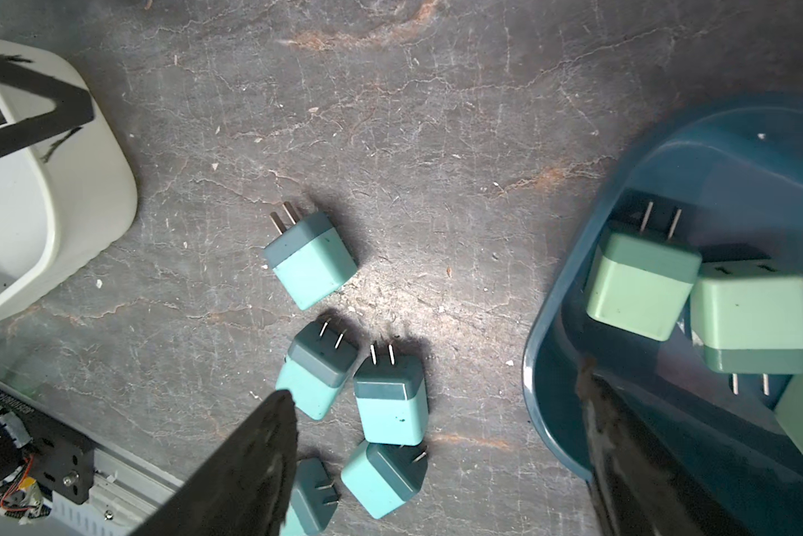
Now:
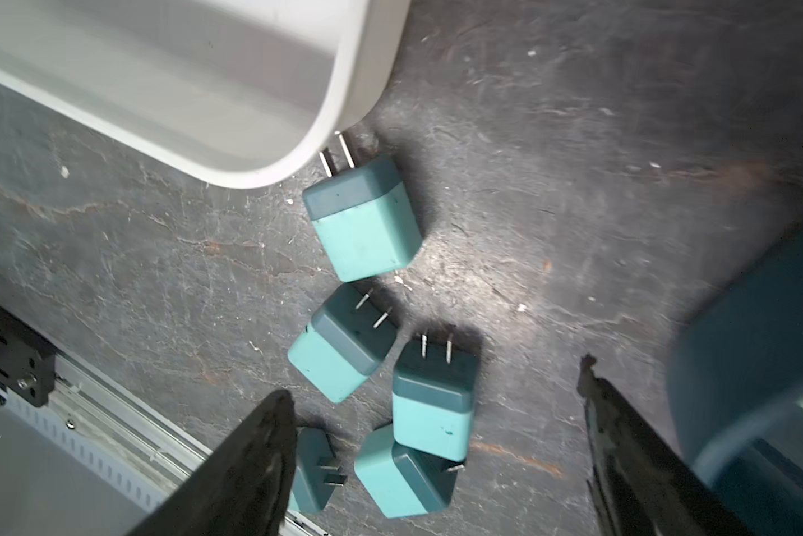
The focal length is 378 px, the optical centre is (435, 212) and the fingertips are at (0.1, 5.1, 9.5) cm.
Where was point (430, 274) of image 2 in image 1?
[372, 298]
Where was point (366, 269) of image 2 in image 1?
[315, 296]
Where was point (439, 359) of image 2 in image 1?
[387, 362]
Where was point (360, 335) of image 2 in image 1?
[324, 356]
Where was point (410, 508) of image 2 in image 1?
[389, 502]
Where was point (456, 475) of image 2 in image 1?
[426, 468]
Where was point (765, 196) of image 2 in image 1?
[569, 188]
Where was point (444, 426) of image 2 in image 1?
[397, 415]
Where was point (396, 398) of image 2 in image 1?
[359, 401]
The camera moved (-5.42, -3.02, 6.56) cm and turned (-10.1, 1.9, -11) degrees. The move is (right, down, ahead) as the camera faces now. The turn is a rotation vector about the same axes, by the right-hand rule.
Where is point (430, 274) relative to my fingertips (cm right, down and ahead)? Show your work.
In image 1: (372, 298)
Lens distortion: small
Corrected for the turn = (372, 298) rotated by (10.1, -1.9, 11) degrees = (352, 216)
Disparity in x = 352 − 430 = -78 px
Pixels from centre = 352 − 435 = -83 px
Depth = (focal length × move right − pixels from centre × move ahead) ÷ disparity = (378 × (-5.42) − (-83) × 6.56) ÷ (-78) = (-2048.76 − (-544.48)) ÷ (-78) = -1504.28 ÷ (-78) = 19.3 cm
Right of the camera ≈ -0.2 cm
Down from the camera ≈ 2.9 cm
Offset = (right, down, depth) − fingertips = (-0.2, 2.9, 19.3) − (0.1, 5.1, 9.5) = (-0.3, -2.2, 9.8) cm
Between the fingers? no
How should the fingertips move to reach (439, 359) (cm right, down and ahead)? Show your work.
In image 1: (387, 362)
Lens distortion: small
Corrected for the turn = (387, 362) rotated by (10.1, -1.9, 11) degrees = (357, 278)
Disparity in x = 357 − 439 = -82 px
Pixels from centre = 357 − 435 = -78 px
Depth = (focal length × move right − pixels from centre × move ahead) ÷ disparity = (378 × (-5.42) − (-78) × 6.56) ÷ (-82) = (-2048.76 − (-511.68)) ÷ (-82) = -1537.08 ÷ (-82) = 18.7 cm
Right of the camera ≈ 0.2 cm
Down from the camera ≈ 6.8 cm
Offset = (right, down, depth) − fingertips = (0.2, 6.8, 18.7) − (0.1, 5.1, 9.5) = (0.1, 1.7, 9.2) cm
Between the fingers? no
